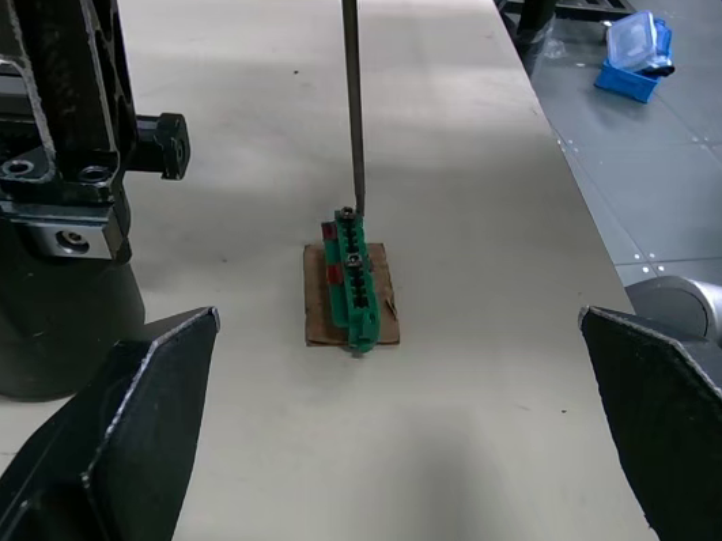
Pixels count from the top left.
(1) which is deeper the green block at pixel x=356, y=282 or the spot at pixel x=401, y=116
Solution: spot at pixel x=401, y=116
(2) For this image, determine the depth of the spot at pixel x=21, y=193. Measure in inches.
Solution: 3.8
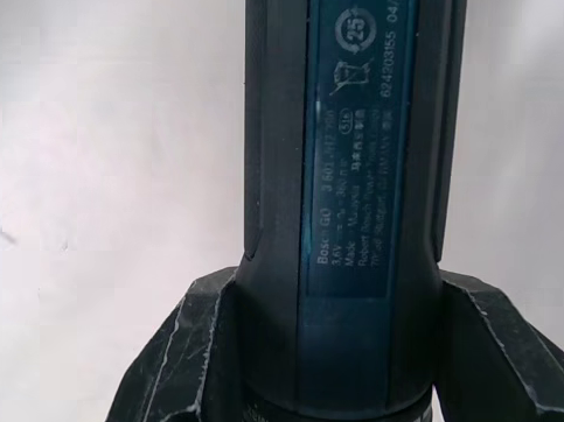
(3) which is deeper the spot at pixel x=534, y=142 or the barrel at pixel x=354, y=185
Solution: spot at pixel x=534, y=142
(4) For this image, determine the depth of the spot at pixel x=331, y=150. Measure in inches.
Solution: 2.6
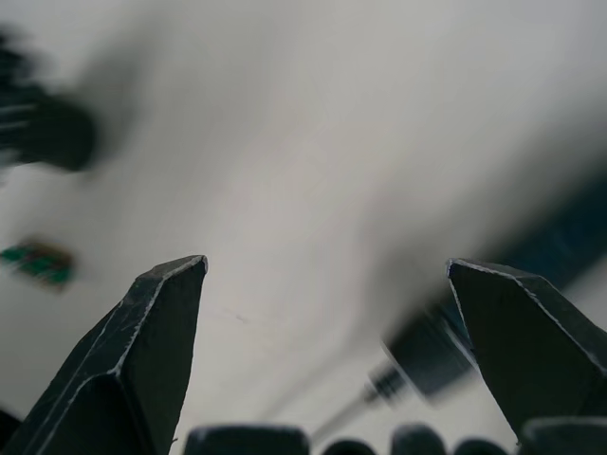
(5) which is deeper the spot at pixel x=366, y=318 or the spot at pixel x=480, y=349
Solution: spot at pixel x=366, y=318
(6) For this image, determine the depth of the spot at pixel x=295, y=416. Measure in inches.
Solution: 8.0
